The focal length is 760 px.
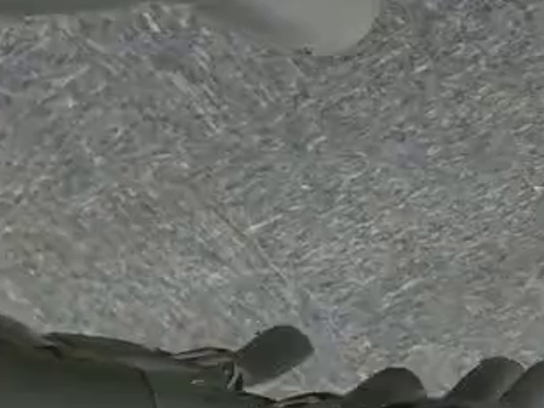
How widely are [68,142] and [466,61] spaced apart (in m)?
0.428

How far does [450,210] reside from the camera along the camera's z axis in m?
0.825

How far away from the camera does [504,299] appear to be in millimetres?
889

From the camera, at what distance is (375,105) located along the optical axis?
762 mm

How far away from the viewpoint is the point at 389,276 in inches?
35.11

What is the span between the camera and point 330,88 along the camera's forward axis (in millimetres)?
760

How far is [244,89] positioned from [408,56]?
0.552ft

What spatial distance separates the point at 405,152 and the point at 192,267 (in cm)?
30.2

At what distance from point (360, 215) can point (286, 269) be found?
0.122m

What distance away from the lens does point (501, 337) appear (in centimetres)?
92.6

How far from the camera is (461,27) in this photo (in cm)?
69.9

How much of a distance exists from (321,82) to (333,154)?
8.4cm

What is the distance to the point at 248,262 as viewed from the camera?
91.1cm

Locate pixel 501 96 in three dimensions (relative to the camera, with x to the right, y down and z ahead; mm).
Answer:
(230, -108, 733)

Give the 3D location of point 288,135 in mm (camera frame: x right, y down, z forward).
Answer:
(20, -72, 799)

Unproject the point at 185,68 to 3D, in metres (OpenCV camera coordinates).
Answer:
(-0.082, -0.133, 0.773)

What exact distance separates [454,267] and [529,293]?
102 mm

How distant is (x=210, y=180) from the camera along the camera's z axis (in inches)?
33.41
